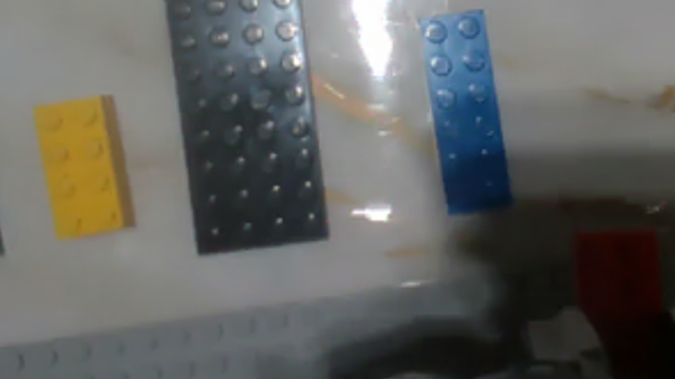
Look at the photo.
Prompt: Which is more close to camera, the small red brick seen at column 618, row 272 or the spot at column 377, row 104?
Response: small red brick seen at column 618, row 272

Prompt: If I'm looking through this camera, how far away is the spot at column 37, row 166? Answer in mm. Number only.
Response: 262

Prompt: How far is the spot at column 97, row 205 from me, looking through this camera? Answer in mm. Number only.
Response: 254

